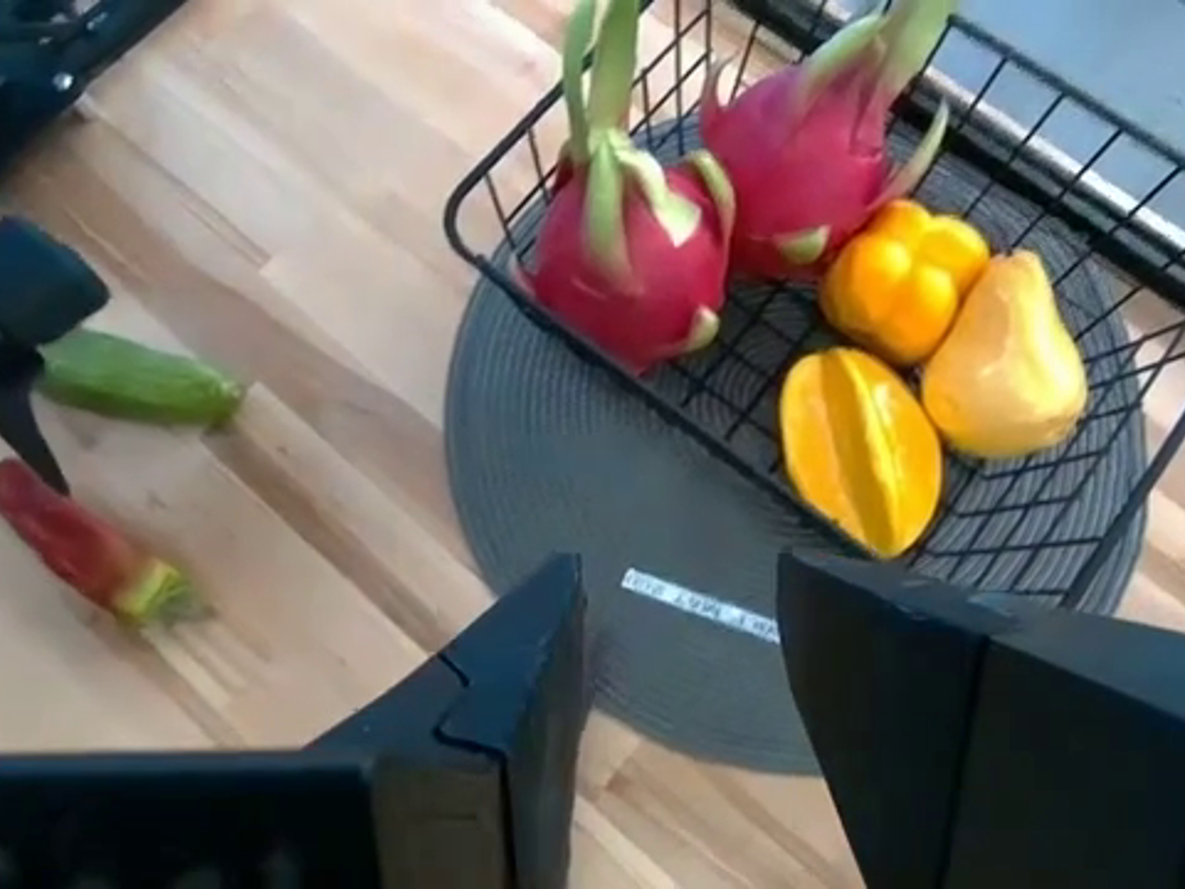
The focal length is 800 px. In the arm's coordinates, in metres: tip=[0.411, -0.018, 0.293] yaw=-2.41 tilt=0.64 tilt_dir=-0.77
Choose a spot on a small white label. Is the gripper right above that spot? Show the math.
Small white label: at (699, 606)
Going straight down, the gripper lands at: (664, 651)
Offset right in the picture ≈ 0.017 m
Offset up in the picture ≈ 0.022 m
Picture right, in the arm's axes = (cos(yaw), sin(yaw)) = (cos(-2.41), sin(-2.41)) = (-0.744, -0.668)
Picture up, in the arm's axes = (-sin(yaw), cos(yaw)) = (0.668, -0.744)
Move = offset right × picture right + offset up × picture up = 0.017 × (-0.744, -0.668) + 0.022 × (0.668, -0.744) = (0.002, -0.028) m
Target = tip + move = (0.411, -0.018) + (0.002, -0.028) = (0.413, -0.046) m
Length of the move = √(0.002² + (-0.028)²) = 0.028 m
Lined up (within 0.02 m)? 0.028 ≥ 0.02, so no
